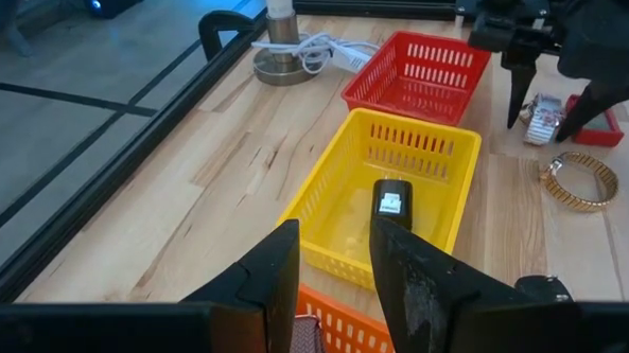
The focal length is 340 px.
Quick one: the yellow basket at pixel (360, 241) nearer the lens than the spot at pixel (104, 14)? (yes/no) Yes
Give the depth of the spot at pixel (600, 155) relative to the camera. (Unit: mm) Around 329 millimetres.
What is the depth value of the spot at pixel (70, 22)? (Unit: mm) It's roughly 3170 millimetres from the lens.
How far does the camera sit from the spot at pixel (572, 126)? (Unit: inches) Estimated at 13 inches.
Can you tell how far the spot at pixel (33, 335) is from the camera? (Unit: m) About 0.03 metres from the camera.
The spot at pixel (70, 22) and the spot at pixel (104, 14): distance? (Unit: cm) I get 37 centimetres.
